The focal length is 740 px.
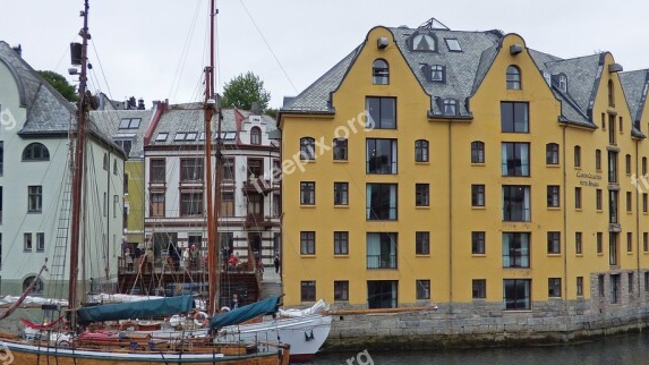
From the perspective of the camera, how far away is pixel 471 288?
163ft

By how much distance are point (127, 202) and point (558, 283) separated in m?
41.9

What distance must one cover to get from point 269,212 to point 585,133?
29552mm

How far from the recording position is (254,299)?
55.1m

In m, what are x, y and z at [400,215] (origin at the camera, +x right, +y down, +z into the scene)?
(5.10, 2.24, 49.79)

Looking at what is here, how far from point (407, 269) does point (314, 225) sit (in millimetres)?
6911

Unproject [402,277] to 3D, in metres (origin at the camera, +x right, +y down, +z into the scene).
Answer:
(5.20, 6.29, 49.28)

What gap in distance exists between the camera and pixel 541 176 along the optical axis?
51.5m

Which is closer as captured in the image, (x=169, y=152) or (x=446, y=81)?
(x=446, y=81)

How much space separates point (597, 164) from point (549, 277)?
1025 centimetres

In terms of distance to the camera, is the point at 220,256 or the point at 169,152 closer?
the point at 220,256

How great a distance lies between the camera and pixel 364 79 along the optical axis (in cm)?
4996

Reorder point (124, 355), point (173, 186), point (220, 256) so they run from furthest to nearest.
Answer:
point (173, 186) → point (220, 256) → point (124, 355)

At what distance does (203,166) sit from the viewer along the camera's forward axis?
222 feet

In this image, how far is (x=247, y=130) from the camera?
229 ft

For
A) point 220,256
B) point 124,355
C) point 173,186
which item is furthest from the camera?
point 173,186

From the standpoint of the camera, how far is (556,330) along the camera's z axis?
50.2 meters

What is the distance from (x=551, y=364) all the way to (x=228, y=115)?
4153cm

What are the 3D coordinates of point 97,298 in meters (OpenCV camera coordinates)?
(-14.93, 7.66, 49.25)

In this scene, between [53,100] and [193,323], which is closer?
[193,323]

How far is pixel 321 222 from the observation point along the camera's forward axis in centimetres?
4877

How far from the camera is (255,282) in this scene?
55.3 m

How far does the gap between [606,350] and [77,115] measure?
36.6m
